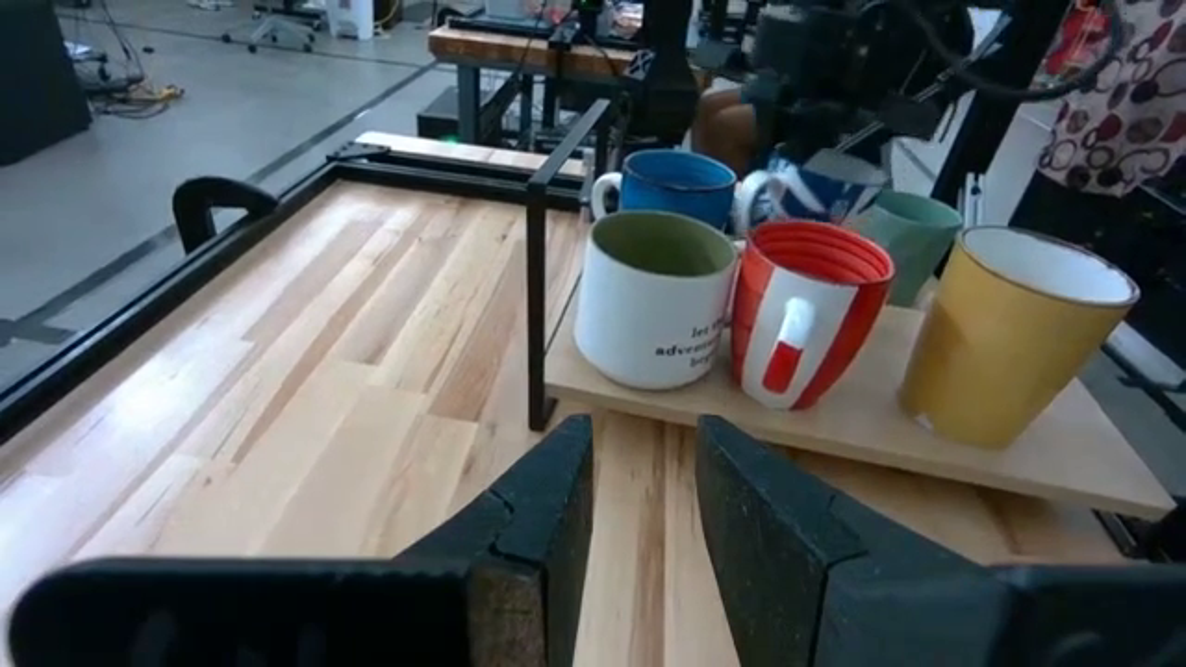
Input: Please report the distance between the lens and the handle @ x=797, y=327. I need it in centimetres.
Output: 32.6 cm
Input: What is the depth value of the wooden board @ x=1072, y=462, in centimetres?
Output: 38.6 cm
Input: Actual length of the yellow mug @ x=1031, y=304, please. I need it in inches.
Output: 5.2 in
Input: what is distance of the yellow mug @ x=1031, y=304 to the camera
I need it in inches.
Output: 12.6 in
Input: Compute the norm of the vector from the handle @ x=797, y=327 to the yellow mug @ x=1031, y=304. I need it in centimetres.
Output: 12.6 cm
